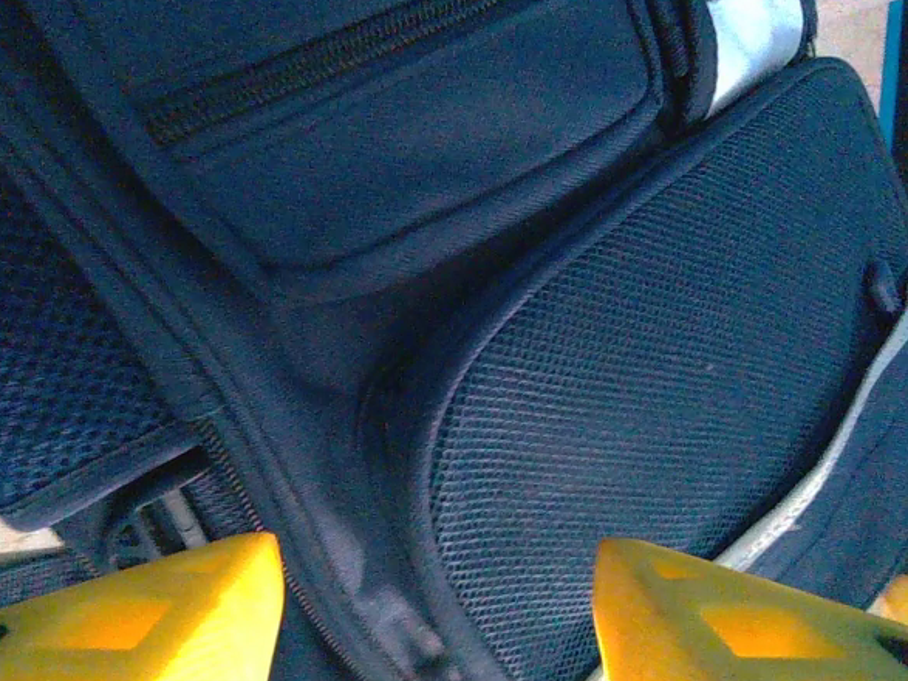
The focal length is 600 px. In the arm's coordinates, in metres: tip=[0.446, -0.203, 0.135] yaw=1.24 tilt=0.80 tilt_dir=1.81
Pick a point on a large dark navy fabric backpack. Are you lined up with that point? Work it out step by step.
Large dark navy fabric backpack: at (450, 282)
Going straight down, the gripper lands at: (321, 508)
Gap right in the picture ≈ 0.031 m
Gap up in the picture ≈ 0.046 m
Picture right, in the arm's axes = (cos(yaw), sin(yaw)) = (cos(1.24), sin(1.24)) = (0.325, 0.946)
Picture up, in the arm's axes = (-sin(yaw), cos(yaw)) = (-0.946, 0.325)
Move = gap right × picture right + gap up × picture up = 0.031 × (0.325, 0.946) + 0.046 × (-0.946, 0.325) = (-0.033, 0.044) m
New position = tip + move = (0.446, -0.203) + (-0.033, 0.044) = (0.413, -0.159) m
Distance to move = √((-0.033)² + 0.044²) = 0.055 m
Lined up (within 0.02 m)? 0.055 ≥ 0.02, so no
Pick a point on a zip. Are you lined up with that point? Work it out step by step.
Zip: at (183, 115)
Going straight down, the gripper lands at: (321, 508)
Gap right in the picture ≈ -0.025 m
Gap up in the picture ≈ 0.072 m
Picture right, in the arm's axes = (cos(yaw), sin(yaw)) = (cos(1.24), sin(1.24)) = (0.325, 0.946)
Picture up, in the arm's axes = (-sin(yaw), cos(yaw)) = (-0.946, 0.325)
Move = gap right × picture right + gap up × picture up = -0.025 × (0.325, 0.946) + 0.072 × (-0.946, 0.325) = (-0.076, 0.000) m
New position = tip + move = (0.446, -0.203) + (-0.076, 0.000) = (0.370, -0.203) m
Distance to move = √((-0.076)² + 0.000²) = 0.076 m
Lined up (within 0.02 m)? 0.076 ≥ 0.02, so no
